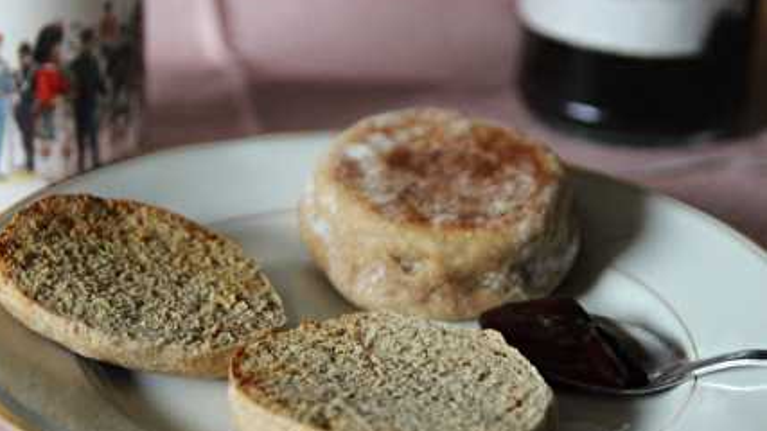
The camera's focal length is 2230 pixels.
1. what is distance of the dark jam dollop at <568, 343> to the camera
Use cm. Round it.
57
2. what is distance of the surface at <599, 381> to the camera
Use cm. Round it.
56
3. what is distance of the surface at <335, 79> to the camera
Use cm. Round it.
79
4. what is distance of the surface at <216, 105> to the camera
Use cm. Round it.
76
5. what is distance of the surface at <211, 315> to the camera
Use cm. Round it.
57
